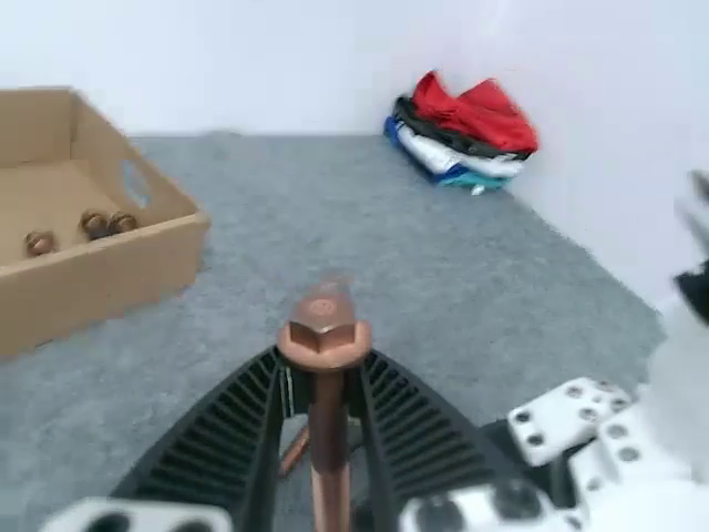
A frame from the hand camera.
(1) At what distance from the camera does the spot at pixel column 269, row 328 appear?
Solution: 32.4 cm.
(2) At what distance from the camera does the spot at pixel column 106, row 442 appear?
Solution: 23.6 cm.
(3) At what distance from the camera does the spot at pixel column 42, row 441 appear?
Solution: 22.3 cm.
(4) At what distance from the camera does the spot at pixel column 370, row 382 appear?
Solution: 11.1 cm.
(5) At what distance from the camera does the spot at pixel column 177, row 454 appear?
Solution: 8.6 cm.
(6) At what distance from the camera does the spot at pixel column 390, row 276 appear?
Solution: 41.9 cm.
